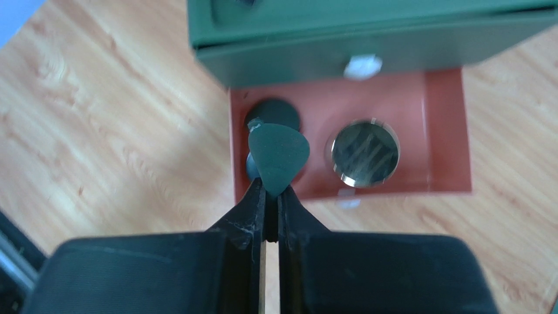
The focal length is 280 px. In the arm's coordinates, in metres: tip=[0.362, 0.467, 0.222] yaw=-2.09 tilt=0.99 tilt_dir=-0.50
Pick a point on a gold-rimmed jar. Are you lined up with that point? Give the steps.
Gold-rimmed jar: at (364, 152)
Going straight down, the gripper lands at: (280, 186)
Gap right in the picture ≈ 0.071 m
Gap up in the picture ≈ 0.028 m
Picture right, in the arm's axes = (cos(yaw), sin(yaw)) = (cos(-2.09), sin(-2.09)) = (-0.496, -0.868)
Picture up, in the arm's axes = (-sin(yaw), cos(yaw)) = (0.868, -0.496)
Move = gap right · picture right + gap up · picture up = 0.071 · (-0.496, -0.868) + 0.028 · (0.868, -0.496) = (-0.011, -0.076) m
Goal = tip + move = (0.362, 0.467) + (-0.011, -0.076) = (0.351, 0.391) m
Length of the move = √((-0.011)² + (-0.076)²) = 0.077 m
Lined up (within 0.02 m)? 0.077 ≥ 0.02, so no
